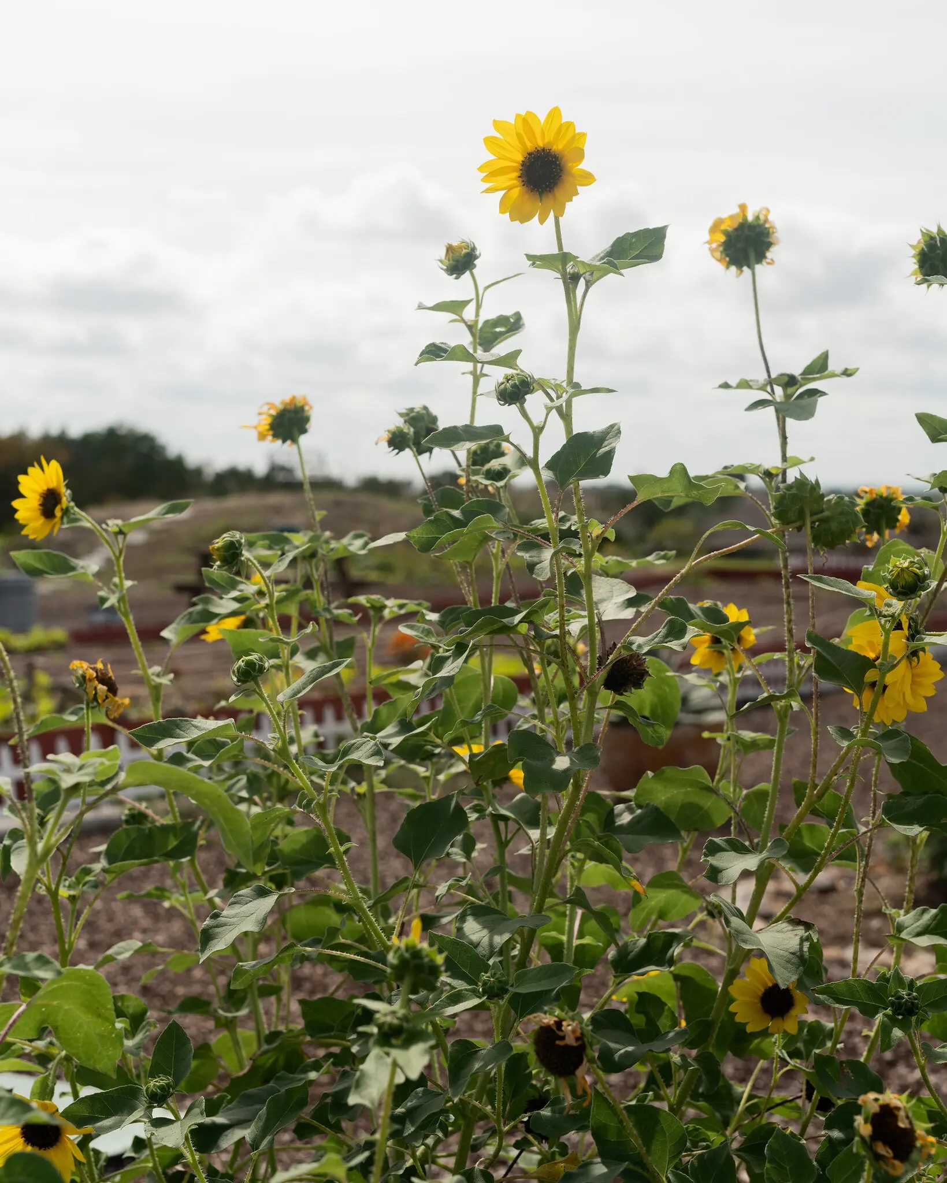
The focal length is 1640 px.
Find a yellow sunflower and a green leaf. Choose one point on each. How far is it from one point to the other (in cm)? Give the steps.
Yellow sunflower: pixel (535, 166), depth ≈ 135.9 cm
Green leaf: pixel (200, 799), depth ≈ 104.3 cm
Offset across the image ≈ 53.4 cm
Depth offset = 135.9 - 104.3 = 31.6 cm
Total distance = √(offset across the image² + depth offset²) = √(53.4² + 31.6²) = 62.0 cm
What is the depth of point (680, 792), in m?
1.421
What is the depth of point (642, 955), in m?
1.331
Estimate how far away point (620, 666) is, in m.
1.322
